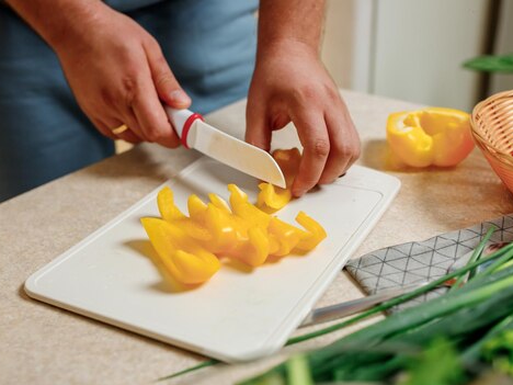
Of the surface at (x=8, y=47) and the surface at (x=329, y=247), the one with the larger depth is the surface at (x=8, y=47).
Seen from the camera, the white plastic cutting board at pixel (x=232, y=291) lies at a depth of seventy-nine centimetres.
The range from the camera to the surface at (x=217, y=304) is seventy-eight centimetres.
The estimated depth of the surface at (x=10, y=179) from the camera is one hundred seventeen centimetres.
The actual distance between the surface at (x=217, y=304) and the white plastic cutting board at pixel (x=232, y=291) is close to two centimetres.
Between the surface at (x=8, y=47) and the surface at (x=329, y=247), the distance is forty-eight centimetres.
